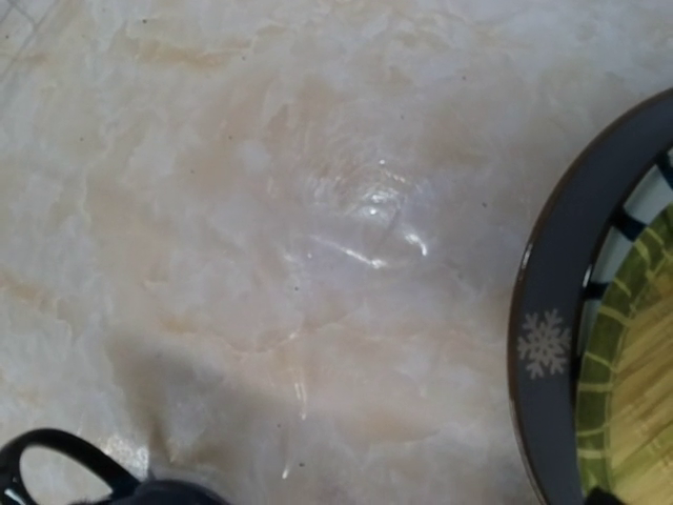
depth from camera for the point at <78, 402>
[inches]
about 9.6 inches
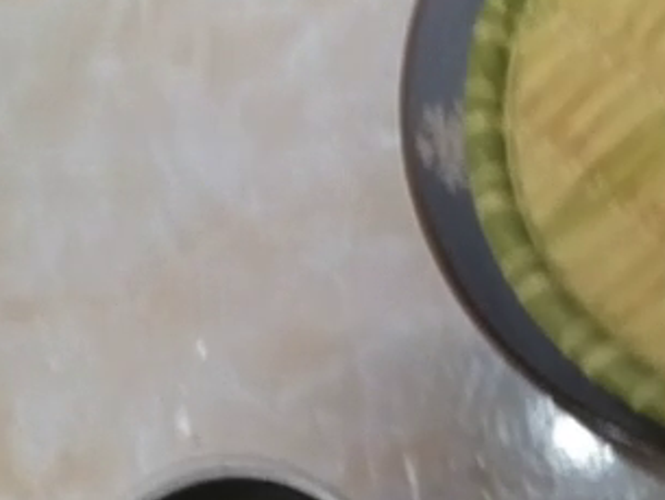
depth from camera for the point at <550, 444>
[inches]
about 10.5 inches
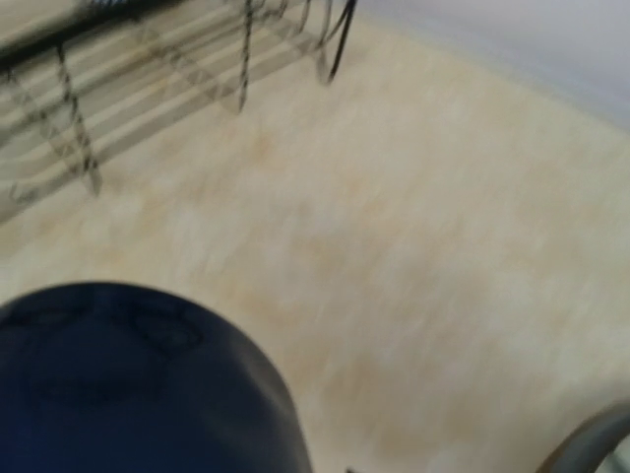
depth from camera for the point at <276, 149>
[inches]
about 14.6 inches
